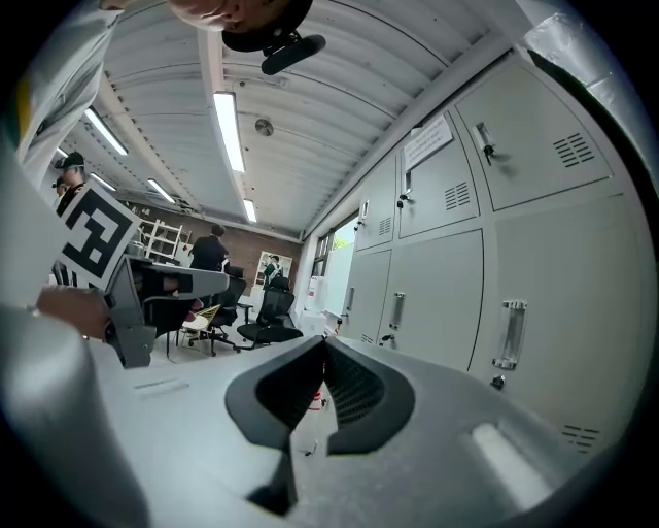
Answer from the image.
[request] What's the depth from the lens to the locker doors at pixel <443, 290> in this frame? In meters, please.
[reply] 0.298 m
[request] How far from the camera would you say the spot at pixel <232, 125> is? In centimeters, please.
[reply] 111.4 cm
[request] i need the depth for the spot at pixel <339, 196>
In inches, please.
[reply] 97.9 in
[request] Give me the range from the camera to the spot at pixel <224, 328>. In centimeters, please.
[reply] 234.8 cm
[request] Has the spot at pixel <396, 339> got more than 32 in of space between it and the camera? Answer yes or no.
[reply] no
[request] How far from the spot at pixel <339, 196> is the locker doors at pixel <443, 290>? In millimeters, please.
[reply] 2455 mm
